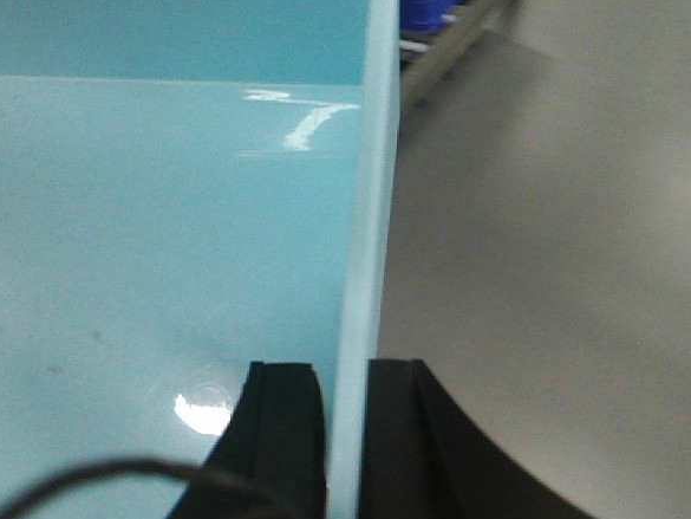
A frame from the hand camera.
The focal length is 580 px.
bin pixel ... <134, 215>
